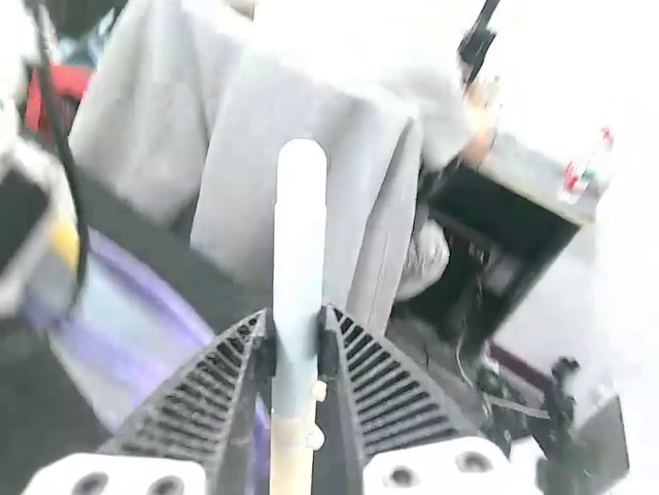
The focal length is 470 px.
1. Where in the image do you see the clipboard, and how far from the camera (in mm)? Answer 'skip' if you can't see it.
skip
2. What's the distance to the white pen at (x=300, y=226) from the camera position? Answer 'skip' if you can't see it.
121 millimeters
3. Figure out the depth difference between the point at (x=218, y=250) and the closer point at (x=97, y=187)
109 millimeters
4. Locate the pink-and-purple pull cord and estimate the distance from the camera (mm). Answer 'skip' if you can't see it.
skip
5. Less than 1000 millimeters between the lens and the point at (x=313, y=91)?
yes
